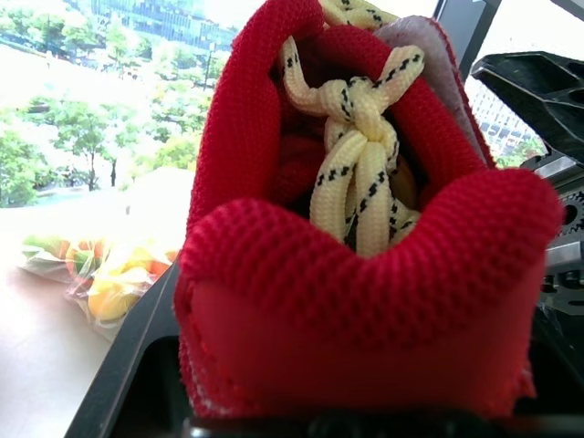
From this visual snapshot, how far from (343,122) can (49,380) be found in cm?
33.8

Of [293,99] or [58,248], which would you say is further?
[58,248]

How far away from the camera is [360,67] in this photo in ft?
0.233

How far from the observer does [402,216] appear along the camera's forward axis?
0.208 feet

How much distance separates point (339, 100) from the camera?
6.6 cm

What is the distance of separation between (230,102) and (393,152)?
0.030 metres

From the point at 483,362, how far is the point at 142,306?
60 millimetres

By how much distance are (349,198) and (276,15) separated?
0.036 meters

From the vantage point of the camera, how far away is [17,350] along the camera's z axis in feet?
0.996

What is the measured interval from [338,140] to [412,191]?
0.017 meters

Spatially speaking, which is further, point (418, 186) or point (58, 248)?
point (58, 248)

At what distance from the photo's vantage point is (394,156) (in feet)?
0.216

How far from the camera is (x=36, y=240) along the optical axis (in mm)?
350

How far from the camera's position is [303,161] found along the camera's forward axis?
6.8 cm

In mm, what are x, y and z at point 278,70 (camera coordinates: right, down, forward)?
(-2, -28, 67)

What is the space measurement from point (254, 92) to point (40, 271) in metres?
0.372

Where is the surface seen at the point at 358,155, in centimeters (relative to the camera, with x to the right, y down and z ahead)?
(1.2, -1.2, 6.4)

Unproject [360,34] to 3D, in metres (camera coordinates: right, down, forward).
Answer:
(0.014, -0.038, 0.072)

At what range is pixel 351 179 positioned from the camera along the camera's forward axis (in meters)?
0.064

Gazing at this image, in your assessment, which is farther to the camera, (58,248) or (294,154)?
(58,248)

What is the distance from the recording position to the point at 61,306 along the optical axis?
35.3 centimetres
